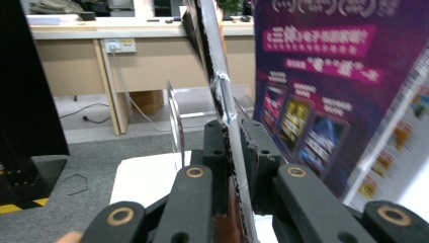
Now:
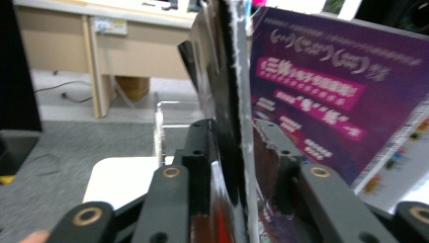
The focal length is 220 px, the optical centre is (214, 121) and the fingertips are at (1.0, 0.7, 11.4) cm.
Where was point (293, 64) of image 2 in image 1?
[297, 27]
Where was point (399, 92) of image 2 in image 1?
[414, 20]
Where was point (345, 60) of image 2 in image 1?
[349, 5]
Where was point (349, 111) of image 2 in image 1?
[364, 56]
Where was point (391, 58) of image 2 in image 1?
out of view
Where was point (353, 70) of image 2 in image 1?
[361, 13]
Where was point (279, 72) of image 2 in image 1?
[285, 40]
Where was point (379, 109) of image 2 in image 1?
[396, 44]
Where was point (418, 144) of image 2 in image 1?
out of view
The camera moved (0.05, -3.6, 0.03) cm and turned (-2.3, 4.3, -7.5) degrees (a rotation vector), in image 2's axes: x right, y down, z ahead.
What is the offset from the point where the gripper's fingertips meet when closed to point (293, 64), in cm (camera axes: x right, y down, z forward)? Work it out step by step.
In image 1: (297, 27)
Lens distortion: small
With the camera's turn undone = (297, 27) rotated by (2.3, -4.3, 7.5) degrees = (292, 30)
Parallax in y = 30 − 64 = -34 px
Pixels from centre = 30 − 121 = -91 px
Depth = (focal length × move down − pixels from centre × move ahead) ÷ parallax = (220 × (-3.6) − (-91) × 0.03) ÷ (-34) = (-792 − (-2.73)) ÷ (-34) = -789.27 ÷ (-34) = 23.2 cm
Right of the camera ≈ 8.5 cm
Down from the camera ≈ -6.1 cm
From the fingertips = (right, down, depth) − fingertips = (8.5, -6.1, 23.2) − (1.0, 0.7, 11.4) = (7.5, -6.8, 11.8) cm
Would the fingertips close on that exact spot? no
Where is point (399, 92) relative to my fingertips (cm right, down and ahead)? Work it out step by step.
In image 1: (414, 20)
Lens distortion: small
With the camera's turn undone = (414, 20) rotated by (2.3, -4.3, 7.5) degrees = (400, 41)
Parallax in y = 41 − 92 = -51 px
Pixels from centre = 41 − 121 = -80 px
Depth = (focal length × move down − pixels from centre × move ahead) ÷ parallax = (220 × (-3.6) − (-80) × 0.03) ÷ (-51) = (-792 − (-2.4)) ÷ (-51) = -789.6 ÷ (-51) = 15.5 cm
Right of the camera ≈ 13.2 cm
Down from the camera ≈ -2.1 cm
From the fingertips = (right, down, depth) − fingertips = (13.2, -2.1, 15.5) − (1.0, 0.7, 11.4) = (12.2, -2.8, 4.1) cm
Would the fingertips close on that exact spot? no
